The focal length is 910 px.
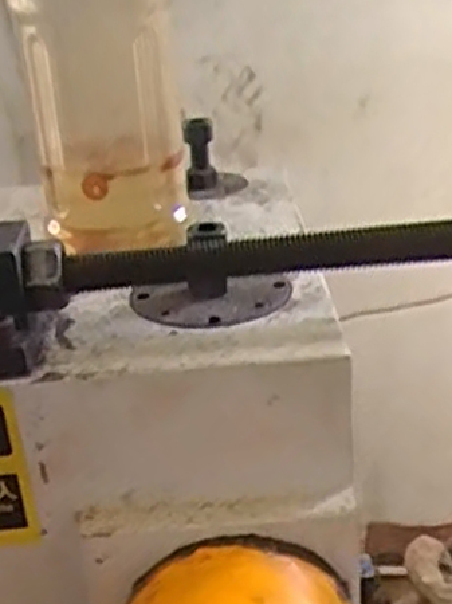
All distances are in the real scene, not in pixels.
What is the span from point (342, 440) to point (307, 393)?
34 mm

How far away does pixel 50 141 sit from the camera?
1.782ft

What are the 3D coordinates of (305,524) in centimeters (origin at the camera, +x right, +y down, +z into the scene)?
(4.2, 11.9, 47.9)

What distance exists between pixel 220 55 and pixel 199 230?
1095mm

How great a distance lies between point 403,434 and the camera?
202.4cm

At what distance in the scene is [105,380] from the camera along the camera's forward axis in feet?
1.51

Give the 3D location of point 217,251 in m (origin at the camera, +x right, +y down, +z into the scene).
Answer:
(-0.004, -0.027, 0.498)

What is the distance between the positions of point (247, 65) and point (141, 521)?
48.51 inches

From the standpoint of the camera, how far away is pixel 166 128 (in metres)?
0.55

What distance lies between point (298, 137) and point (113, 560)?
1268 mm

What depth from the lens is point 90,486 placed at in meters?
0.49

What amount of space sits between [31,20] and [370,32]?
1.18 m

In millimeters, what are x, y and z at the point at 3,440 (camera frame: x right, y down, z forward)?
(-117, 73, 472)

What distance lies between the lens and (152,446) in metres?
0.48

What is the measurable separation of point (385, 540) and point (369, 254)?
1.70m

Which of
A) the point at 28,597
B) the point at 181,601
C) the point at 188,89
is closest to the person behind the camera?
the point at 181,601

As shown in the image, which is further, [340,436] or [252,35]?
[252,35]

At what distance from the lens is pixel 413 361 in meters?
1.96

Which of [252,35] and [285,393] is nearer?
[285,393]

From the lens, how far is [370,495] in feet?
6.84

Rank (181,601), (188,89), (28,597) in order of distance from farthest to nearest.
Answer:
(188,89) → (28,597) → (181,601)

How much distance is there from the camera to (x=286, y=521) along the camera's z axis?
0.48 m

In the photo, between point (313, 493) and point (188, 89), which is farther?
point (188, 89)
